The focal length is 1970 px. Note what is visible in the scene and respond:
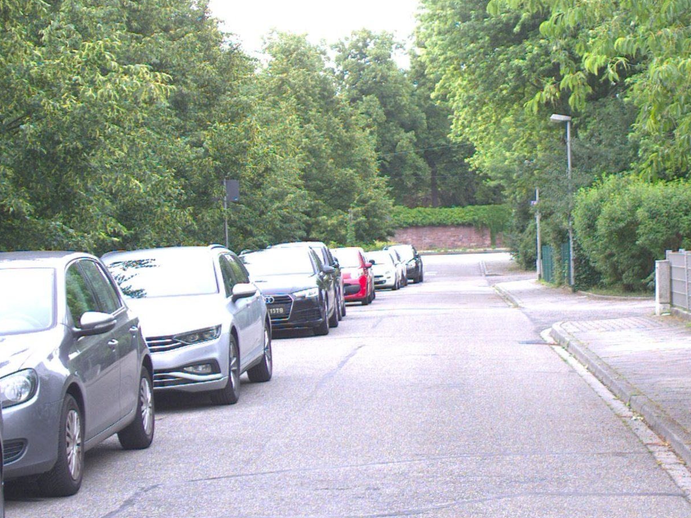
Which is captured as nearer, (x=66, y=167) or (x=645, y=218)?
(x=66, y=167)

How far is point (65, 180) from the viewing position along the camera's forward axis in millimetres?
21631

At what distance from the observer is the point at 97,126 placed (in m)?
20.8

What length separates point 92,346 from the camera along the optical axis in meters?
12.3

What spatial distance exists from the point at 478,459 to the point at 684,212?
29.5 metres

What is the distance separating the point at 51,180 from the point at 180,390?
4833 mm

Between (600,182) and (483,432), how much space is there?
35530 millimetres

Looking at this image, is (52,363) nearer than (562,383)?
Yes

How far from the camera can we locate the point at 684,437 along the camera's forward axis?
13838 millimetres

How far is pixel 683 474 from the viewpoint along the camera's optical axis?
1232 centimetres

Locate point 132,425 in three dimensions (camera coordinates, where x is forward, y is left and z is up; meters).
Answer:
(13.15, 1.43, -1.11)

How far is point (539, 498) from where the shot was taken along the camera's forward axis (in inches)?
443

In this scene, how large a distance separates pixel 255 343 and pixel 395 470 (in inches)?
239

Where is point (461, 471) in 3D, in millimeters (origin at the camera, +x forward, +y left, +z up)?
(12247, -719, -1308)

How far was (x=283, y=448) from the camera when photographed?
13831 millimetres

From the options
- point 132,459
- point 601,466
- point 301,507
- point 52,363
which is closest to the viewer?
point 301,507

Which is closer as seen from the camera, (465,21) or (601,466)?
(601,466)

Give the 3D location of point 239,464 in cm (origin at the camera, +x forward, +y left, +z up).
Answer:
(1299, 70, -135)

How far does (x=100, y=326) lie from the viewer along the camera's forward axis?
1234 centimetres

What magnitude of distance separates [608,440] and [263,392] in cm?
570

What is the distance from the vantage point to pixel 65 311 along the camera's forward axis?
12419 millimetres

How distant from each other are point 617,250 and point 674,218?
2.85m

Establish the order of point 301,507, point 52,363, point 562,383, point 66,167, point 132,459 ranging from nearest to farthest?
1. point 301,507
2. point 52,363
3. point 132,459
4. point 562,383
5. point 66,167
